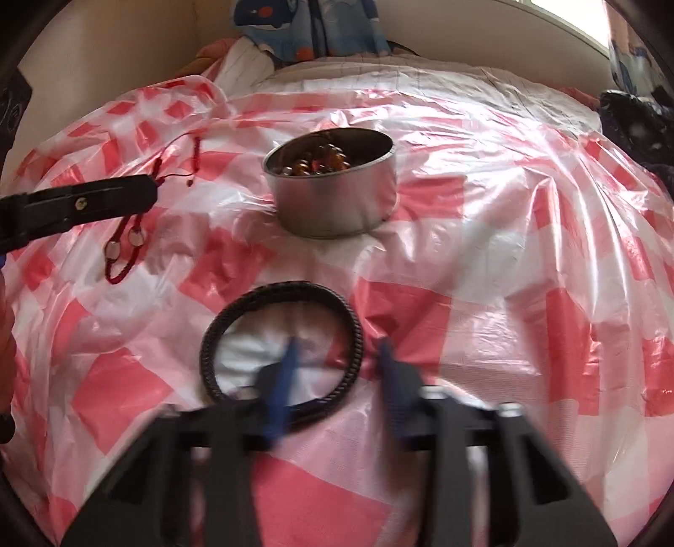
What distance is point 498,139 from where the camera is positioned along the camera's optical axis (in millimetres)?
232

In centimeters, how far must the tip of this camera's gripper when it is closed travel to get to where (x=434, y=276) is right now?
6.4

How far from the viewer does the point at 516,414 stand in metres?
0.06

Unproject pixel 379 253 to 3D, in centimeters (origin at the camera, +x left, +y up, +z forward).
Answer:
(-2.5, 1.7, 15.2)

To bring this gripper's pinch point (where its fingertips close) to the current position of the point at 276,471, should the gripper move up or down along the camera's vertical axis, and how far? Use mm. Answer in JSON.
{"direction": "down", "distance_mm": 37}

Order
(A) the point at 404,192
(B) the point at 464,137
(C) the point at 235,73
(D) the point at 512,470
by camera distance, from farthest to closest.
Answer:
1. (C) the point at 235,73
2. (B) the point at 464,137
3. (A) the point at 404,192
4. (D) the point at 512,470

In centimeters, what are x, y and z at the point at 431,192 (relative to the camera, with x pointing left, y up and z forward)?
(-7.0, 6.7, 17.6)

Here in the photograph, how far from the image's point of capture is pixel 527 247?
0.12 metres

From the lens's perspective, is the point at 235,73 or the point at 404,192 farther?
the point at 235,73

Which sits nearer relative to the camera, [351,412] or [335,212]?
[351,412]

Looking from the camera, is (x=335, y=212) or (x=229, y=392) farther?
(x=335, y=212)

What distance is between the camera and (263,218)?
188mm

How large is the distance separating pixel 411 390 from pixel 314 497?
0.179 feet

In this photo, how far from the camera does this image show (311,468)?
8.0 cm

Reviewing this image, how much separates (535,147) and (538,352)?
0.935ft

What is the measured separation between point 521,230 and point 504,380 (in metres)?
0.10

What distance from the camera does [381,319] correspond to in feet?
0.41

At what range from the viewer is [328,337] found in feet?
0.40

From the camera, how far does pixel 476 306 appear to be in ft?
0.38

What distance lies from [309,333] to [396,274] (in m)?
0.06

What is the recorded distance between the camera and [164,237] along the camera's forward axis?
0.16 m

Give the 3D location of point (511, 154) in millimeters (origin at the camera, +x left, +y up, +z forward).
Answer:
(-180, 133, 201)

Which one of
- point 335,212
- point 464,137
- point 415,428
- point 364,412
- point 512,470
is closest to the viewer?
point 512,470

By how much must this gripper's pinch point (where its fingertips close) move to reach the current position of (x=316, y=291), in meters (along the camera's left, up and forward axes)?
(0.012, 0.032, 0.002)

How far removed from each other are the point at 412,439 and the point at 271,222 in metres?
0.17

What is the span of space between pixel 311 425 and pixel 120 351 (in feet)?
0.40

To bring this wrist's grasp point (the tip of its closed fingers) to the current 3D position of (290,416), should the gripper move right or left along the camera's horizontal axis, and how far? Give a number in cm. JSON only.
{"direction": "left", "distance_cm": 2.1}
